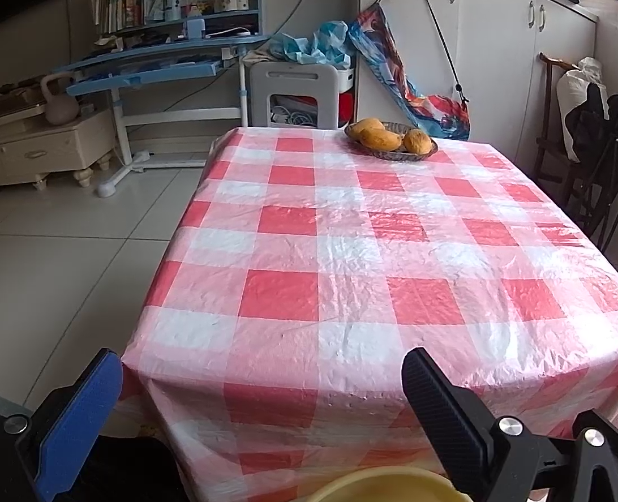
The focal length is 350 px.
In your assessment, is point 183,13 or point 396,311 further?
point 183,13

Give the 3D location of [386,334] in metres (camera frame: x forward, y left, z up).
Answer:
(0.233, -0.054, -0.057)

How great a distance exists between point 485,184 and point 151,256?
35.68 inches

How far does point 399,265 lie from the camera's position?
298 millimetres

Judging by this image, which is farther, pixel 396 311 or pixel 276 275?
pixel 276 275

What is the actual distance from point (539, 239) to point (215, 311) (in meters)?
0.360

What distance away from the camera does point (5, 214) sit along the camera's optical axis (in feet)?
3.789

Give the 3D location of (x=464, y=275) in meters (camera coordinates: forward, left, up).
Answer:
(0.291, -0.140, -0.021)

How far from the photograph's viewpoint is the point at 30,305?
756 mm

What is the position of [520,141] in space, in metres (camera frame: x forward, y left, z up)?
(1.348, -1.002, 0.500)

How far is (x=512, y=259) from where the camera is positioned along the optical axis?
31.3 centimetres

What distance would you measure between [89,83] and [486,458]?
1316 millimetres

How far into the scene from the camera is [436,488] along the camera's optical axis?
0.947ft

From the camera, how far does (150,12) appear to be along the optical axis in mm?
1125

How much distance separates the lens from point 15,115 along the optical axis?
1.100 meters

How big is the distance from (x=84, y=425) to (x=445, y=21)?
4.914 ft

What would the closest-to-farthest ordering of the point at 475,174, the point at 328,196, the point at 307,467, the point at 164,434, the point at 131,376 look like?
the point at 131,376
the point at 164,434
the point at 307,467
the point at 328,196
the point at 475,174

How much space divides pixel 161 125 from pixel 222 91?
37.2 centimetres

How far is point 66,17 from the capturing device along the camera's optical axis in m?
1.148

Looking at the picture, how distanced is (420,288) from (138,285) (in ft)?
2.693

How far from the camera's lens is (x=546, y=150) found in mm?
1291

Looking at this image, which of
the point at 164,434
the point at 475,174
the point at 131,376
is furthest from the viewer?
the point at 475,174

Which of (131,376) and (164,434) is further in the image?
(164,434)
